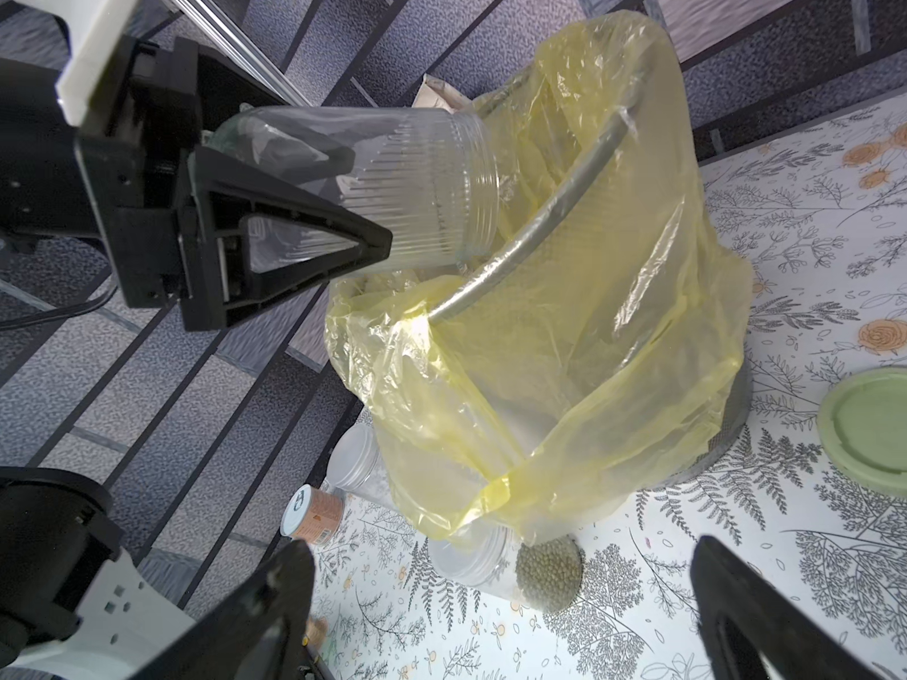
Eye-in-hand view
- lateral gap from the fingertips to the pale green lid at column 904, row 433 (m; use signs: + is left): -0.26
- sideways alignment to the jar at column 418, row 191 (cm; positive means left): +4
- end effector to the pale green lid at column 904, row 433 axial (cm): 13
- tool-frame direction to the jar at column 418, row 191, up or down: up
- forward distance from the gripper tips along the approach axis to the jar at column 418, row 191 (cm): 14
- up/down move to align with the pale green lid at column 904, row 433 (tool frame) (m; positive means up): -0.07
